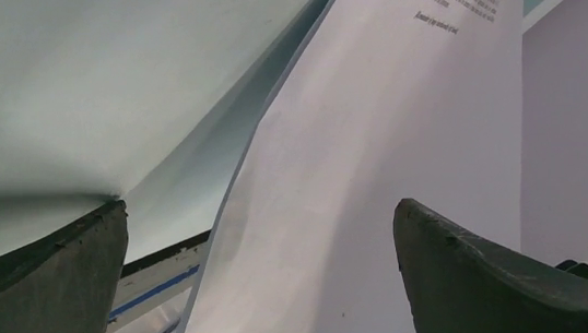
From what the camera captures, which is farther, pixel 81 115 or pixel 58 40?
pixel 81 115

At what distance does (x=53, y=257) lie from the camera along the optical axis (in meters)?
0.094

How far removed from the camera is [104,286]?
126 millimetres

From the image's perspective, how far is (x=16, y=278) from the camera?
0.082 metres

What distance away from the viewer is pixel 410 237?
13.2 cm

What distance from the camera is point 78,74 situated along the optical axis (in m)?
0.083

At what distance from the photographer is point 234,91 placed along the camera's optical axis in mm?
138

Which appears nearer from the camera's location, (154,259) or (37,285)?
(37,285)

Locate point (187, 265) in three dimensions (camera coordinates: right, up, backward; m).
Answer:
(-0.077, -0.070, -0.332)

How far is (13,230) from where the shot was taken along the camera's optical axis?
119 mm

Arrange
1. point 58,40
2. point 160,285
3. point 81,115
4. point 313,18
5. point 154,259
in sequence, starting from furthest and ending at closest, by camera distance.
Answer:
point 160,285, point 154,259, point 313,18, point 81,115, point 58,40

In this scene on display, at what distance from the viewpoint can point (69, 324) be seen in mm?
103

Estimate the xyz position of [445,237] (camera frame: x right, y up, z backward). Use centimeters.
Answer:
(3.3, -1.6, -11.0)

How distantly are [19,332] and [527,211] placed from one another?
81.9 cm

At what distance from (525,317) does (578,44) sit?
0.795 metres

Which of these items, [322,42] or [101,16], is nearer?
[101,16]

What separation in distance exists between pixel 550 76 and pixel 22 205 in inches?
31.75

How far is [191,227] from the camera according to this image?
0.250m

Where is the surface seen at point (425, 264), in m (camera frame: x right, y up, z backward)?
(0.032, -0.024, -0.120)

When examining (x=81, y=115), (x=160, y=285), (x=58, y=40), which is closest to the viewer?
(x=58, y=40)

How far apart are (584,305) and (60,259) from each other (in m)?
0.094

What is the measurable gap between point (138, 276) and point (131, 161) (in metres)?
0.176
